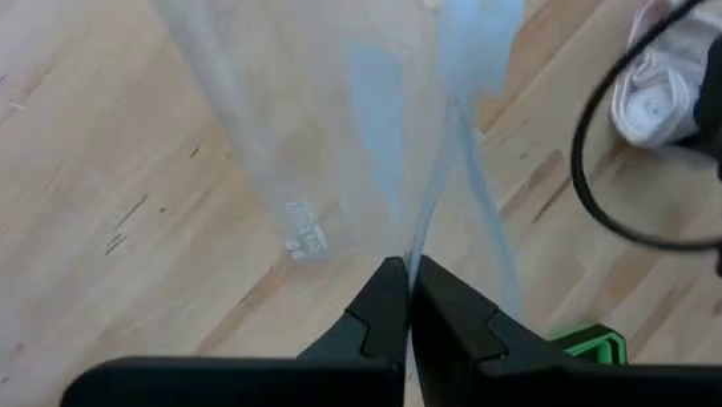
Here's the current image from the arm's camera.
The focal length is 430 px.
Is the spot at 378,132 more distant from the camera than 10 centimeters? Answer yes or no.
yes

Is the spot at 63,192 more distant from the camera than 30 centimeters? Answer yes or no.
no

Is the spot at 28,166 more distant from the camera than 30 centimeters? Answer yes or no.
no

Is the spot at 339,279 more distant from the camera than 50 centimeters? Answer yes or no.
no

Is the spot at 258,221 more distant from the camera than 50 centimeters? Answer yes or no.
no

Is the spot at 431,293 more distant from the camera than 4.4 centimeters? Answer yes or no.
yes

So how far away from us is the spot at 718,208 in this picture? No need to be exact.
The spot at 718,208 sits about 34 centimeters away.

